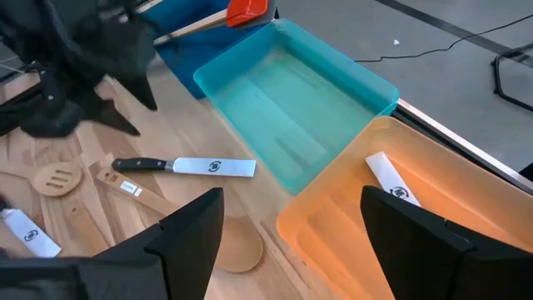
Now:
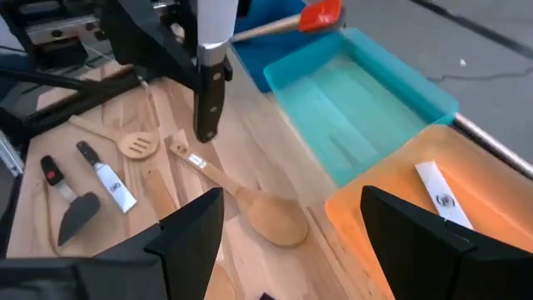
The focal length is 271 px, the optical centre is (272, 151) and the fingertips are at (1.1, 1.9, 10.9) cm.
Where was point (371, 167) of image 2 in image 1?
[326, 168]
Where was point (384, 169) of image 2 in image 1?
[337, 168]
